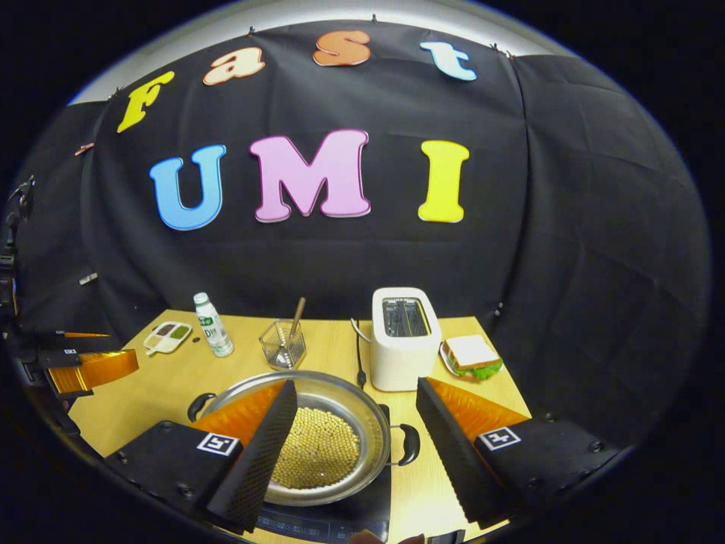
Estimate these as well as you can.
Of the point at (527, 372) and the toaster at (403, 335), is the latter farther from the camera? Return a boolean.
false
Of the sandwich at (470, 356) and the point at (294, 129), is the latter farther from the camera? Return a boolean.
true
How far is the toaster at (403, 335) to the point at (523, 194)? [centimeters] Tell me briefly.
The point at (523, 194) lies at a distance from the toaster at (403, 335) of about 86.6 cm.
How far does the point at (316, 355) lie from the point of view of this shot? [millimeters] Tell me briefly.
The range from the camera to the point at (316, 355) is 600 mm.
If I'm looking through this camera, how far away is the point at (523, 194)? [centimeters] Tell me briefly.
Looking through the camera, the point at (523, 194) is about 80.6 cm away.
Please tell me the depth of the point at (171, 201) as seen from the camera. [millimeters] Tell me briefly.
Relative to the camera, the point at (171, 201) sits at a depth of 651 mm.
